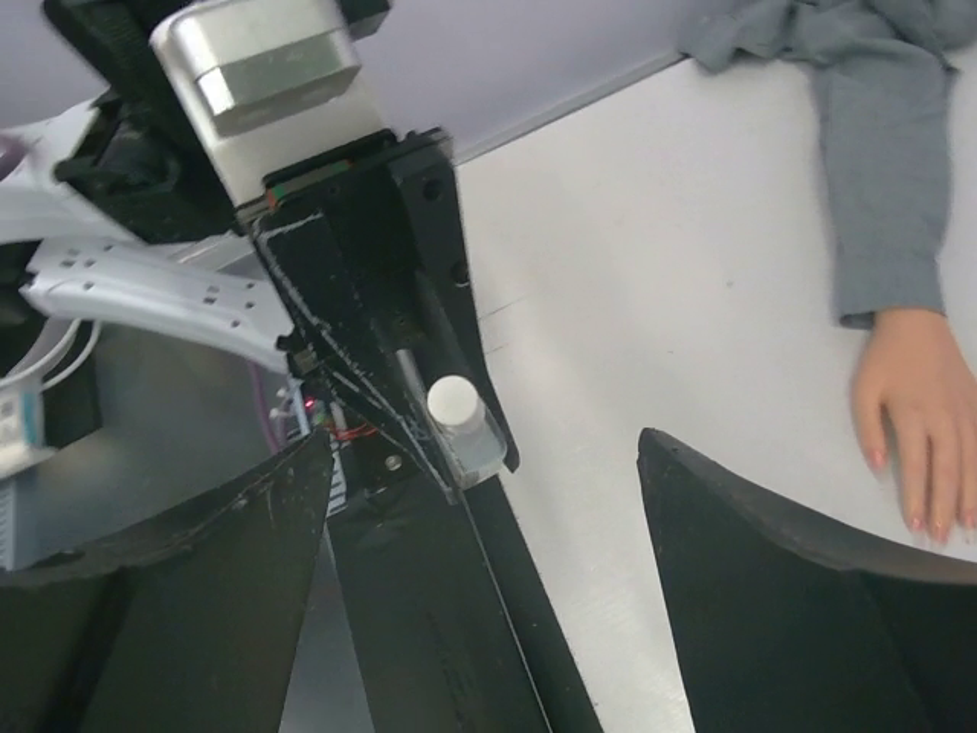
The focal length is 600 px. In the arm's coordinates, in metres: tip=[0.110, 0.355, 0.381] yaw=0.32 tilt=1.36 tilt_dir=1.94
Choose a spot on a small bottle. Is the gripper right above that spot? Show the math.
Small bottle: pixel (469, 428)
Going straight down, the gripper lands at: (592, 601)
Error right in the image ≈ -0.011 m
Error up in the image ≈ 0.016 m
Image right, in the arm's axes = (cos(yaw), sin(yaw)) = (cos(0.32), sin(0.32)) = (0.949, 0.315)
Image up, in the arm's axes = (-sin(yaw), cos(yaw)) = (-0.315, 0.949)
Move = error right * image right + error up * image up = -0.011 * (0.949, 0.315) + 0.016 * (-0.315, 0.949) = (-0.015, 0.012) m
Target = tip + move = (0.110, 0.355) + (-0.015, 0.012) = (0.095, 0.367) m
Distance to move = sqrt((-0.015)^2 + 0.012^2) = 0.019 m
Lined up (within 0.02 m)? 0.019 < 0.02, so yes
